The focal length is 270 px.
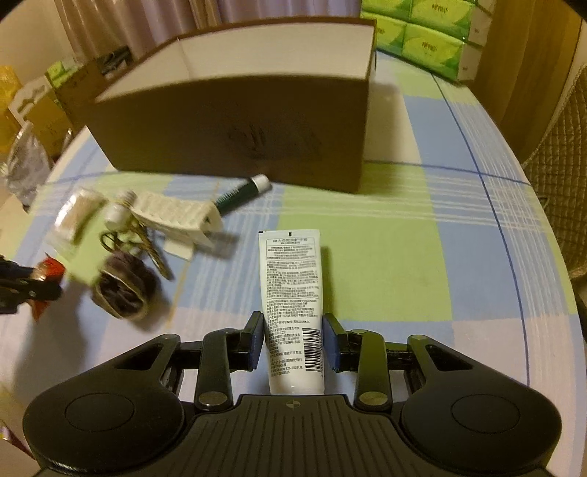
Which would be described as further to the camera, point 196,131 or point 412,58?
point 412,58

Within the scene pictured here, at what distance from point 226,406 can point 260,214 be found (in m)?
0.212

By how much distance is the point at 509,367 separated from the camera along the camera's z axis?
0.153 meters

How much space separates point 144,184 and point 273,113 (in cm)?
20.4

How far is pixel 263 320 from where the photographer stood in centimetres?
14.2

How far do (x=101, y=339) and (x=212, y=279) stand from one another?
12.6 centimetres

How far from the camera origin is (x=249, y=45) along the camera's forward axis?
0.345 metres

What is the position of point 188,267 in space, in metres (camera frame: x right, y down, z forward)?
(-0.092, 0.012, 0.231)

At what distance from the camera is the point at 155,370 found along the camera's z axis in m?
0.065

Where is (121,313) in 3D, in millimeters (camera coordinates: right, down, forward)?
(-129, 45, 175)

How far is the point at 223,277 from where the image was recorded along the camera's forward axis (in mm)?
223

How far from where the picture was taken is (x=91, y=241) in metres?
0.263

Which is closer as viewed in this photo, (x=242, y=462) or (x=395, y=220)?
(x=242, y=462)

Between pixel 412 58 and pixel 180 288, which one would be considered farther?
pixel 412 58

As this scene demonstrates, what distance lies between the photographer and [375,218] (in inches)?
9.41

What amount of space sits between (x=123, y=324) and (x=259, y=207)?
0.556 ft

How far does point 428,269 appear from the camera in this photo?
207mm

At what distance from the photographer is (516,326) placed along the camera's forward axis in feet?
0.552

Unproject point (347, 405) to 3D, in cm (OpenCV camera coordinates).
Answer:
(1.3, 3.5, 5.7)

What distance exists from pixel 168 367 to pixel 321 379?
3.30 inches

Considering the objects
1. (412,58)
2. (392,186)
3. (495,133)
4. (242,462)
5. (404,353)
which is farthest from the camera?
(412,58)

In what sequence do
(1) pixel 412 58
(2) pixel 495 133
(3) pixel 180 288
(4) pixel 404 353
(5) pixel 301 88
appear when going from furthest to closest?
(1) pixel 412 58, (2) pixel 495 133, (3) pixel 180 288, (5) pixel 301 88, (4) pixel 404 353

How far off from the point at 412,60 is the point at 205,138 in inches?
17.74
